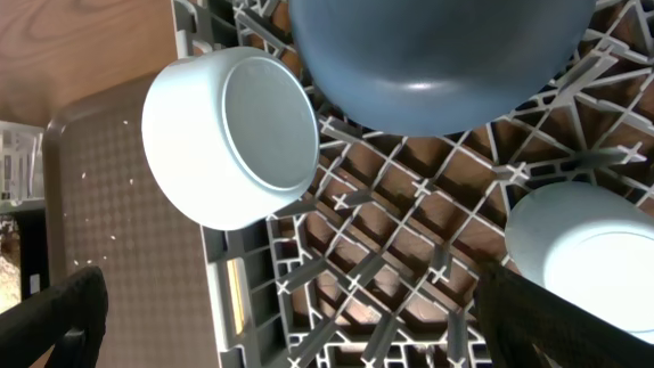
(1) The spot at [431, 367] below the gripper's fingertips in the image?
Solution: yes
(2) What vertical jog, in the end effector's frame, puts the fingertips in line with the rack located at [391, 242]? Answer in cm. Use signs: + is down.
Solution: 12.2
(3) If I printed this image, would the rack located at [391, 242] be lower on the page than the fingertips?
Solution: no
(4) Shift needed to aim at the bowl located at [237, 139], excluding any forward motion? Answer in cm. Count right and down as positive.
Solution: [-3.0, -0.3]
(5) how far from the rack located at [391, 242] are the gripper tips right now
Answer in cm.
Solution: 23.7
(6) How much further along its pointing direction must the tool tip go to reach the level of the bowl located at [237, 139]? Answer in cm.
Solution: 10.4
